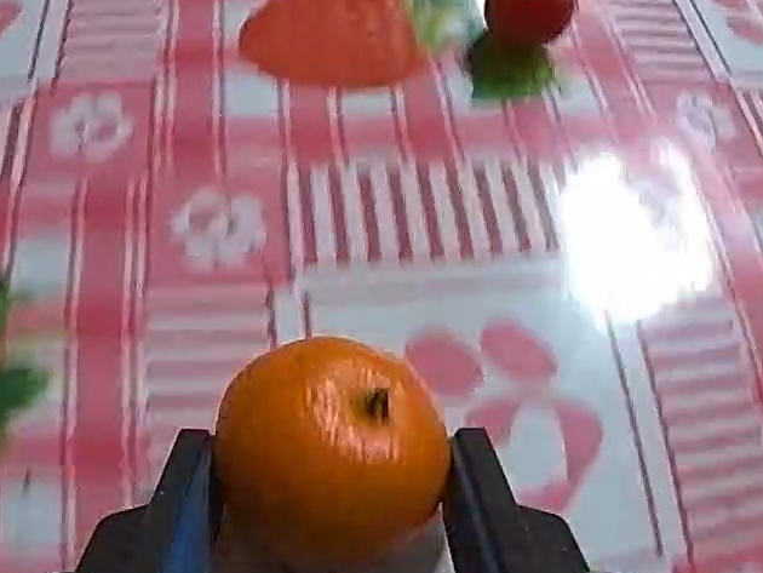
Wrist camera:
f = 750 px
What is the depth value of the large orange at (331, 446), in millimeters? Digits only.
98
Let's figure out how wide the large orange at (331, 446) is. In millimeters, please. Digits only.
33
